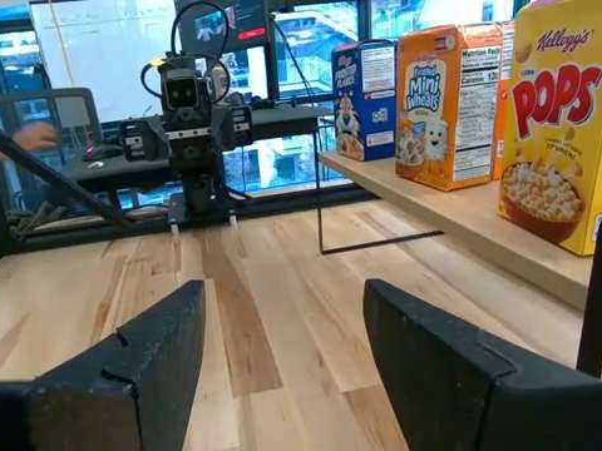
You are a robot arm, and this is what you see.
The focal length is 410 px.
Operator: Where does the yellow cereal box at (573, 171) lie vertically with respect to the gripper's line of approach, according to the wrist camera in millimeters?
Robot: 12 mm up.
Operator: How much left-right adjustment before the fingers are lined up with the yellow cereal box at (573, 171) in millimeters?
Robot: 147 mm to the right.
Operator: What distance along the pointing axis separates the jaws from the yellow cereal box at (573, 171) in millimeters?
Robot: 98 mm.
